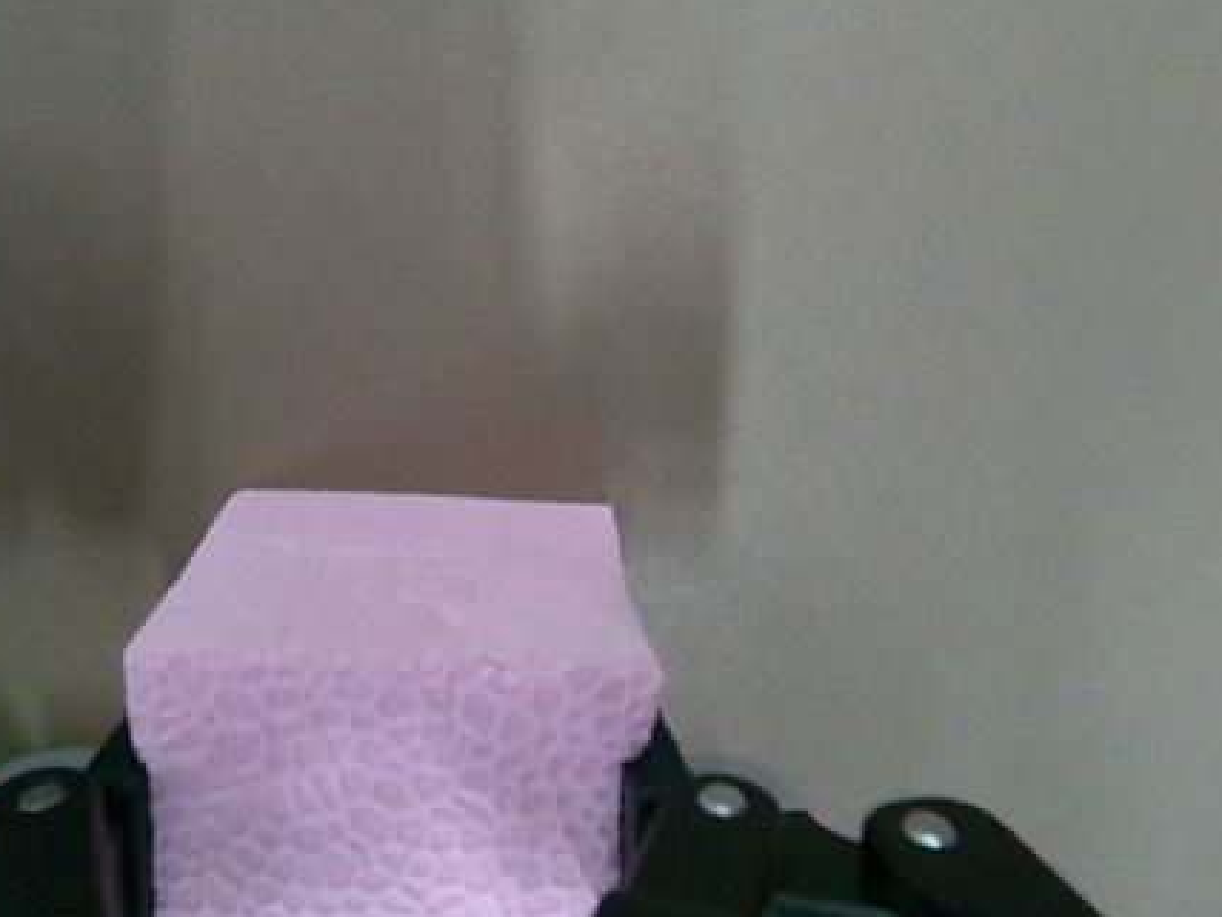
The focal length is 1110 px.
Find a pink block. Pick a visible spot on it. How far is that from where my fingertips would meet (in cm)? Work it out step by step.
Where the fingertips would meet: pixel (405, 736), depth ≈ 16.4 cm
Pink block: pixel (392, 692), depth ≈ 12.3 cm
Ahead = object depth − fingertip depth = 12.3 − 16.4 = -4.1 cm
Right of the fingertips ≈ 0.1 cm
Down from the fingertips ≈ -2.1 cm
Distance = √(ahead² + right² + down²) = √((-4.1)² + 0.1² + (-2.1)²) = 4.6 cm
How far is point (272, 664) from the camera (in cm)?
12.2
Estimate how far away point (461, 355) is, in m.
0.171
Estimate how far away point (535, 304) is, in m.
0.170
